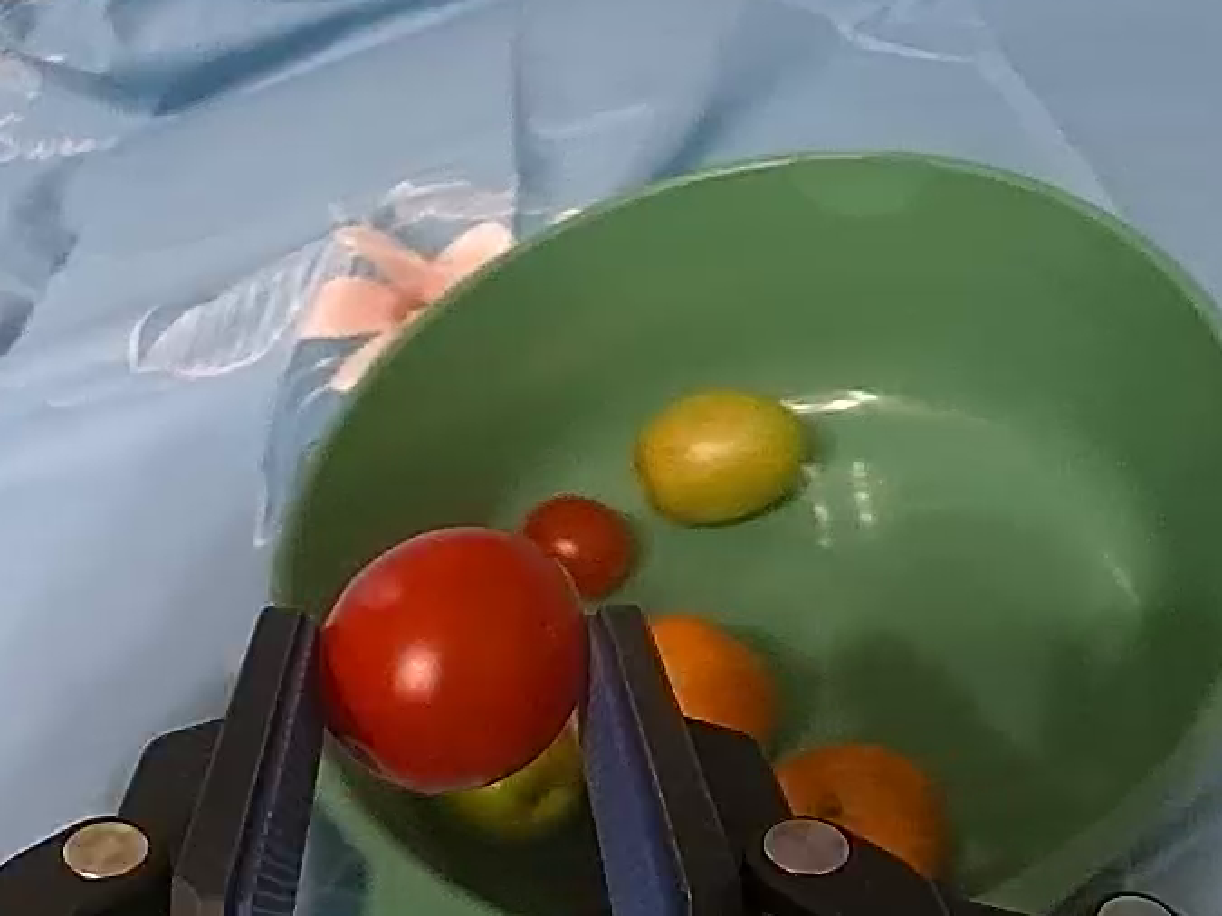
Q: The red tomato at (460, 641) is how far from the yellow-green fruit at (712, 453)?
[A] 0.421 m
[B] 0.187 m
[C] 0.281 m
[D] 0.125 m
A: B
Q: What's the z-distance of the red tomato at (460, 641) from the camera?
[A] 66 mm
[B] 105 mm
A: B
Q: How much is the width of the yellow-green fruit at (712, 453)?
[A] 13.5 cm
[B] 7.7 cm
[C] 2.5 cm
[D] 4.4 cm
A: D
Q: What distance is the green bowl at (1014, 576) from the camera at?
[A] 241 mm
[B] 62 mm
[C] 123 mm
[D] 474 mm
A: A
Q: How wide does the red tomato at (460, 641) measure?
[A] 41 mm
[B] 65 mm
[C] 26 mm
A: C
